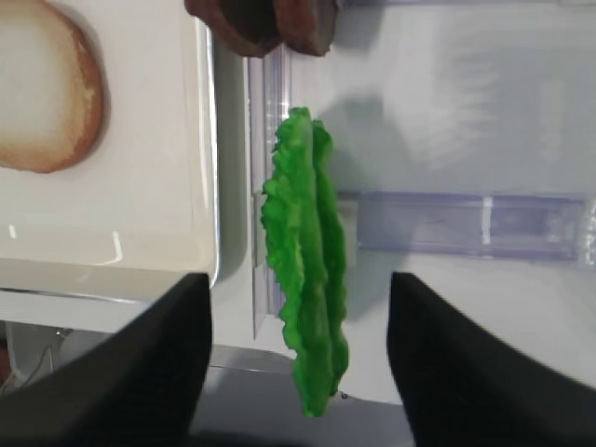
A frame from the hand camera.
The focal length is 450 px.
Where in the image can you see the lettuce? 307,270
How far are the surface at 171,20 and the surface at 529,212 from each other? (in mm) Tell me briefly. Looks like 215 mm.
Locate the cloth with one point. I can't spot any cloth.
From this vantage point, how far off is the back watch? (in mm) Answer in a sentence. I'd need a view that shows the back watch, and this one doesn't.
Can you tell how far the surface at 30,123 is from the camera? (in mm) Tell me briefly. Close to 256 mm.
